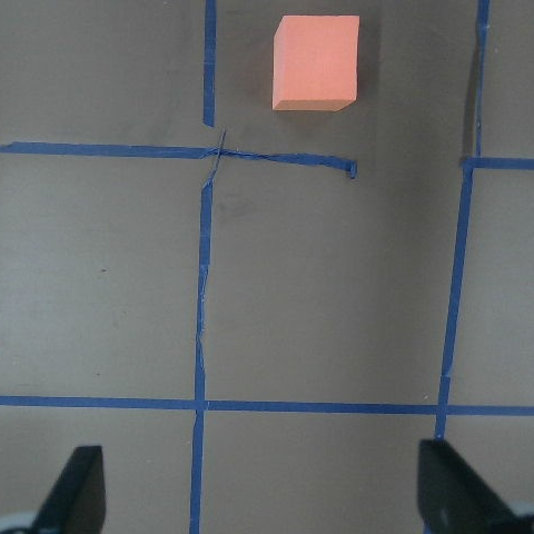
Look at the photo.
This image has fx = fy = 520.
* **the orange block horizontal side vs hand:** right
* **axial distance tip to the orange block:** 262 millimeters
